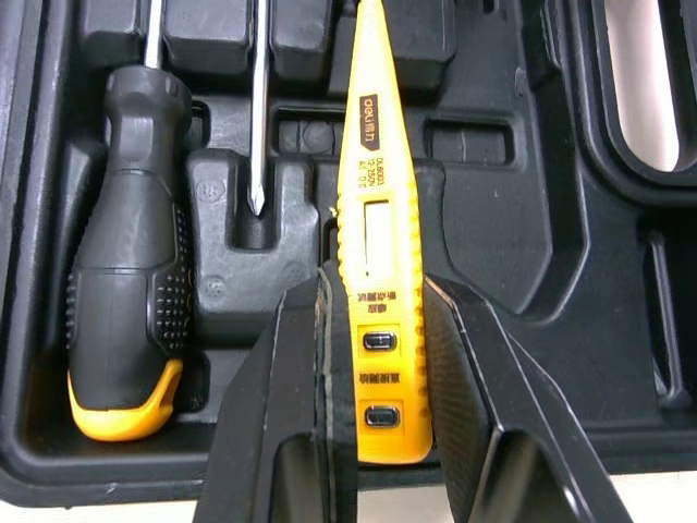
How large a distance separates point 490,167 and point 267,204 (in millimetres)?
67

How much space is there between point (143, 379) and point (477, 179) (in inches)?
4.05

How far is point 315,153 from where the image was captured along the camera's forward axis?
122 millimetres

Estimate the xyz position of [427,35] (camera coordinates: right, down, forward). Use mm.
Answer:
(22, -63, 120)

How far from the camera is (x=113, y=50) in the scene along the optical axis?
11.1cm

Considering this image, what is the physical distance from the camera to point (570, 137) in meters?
0.125

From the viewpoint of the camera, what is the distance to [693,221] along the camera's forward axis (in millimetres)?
123

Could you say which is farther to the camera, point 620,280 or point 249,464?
point 620,280

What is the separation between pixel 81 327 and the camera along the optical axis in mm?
94

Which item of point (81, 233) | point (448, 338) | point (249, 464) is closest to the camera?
point (249, 464)

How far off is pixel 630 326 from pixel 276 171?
0.104 meters

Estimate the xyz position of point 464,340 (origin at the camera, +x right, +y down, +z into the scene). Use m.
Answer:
(0.019, 0.013, 0.068)

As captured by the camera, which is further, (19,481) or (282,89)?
(282,89)

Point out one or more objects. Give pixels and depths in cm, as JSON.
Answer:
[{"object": "long yellow plastic tester pen", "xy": [376, 208], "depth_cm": 10.0}]

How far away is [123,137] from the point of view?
0.340ft

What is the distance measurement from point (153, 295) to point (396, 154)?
65 millimetres

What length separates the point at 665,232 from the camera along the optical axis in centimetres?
12.8

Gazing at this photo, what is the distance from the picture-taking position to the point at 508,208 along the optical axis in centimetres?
12.7
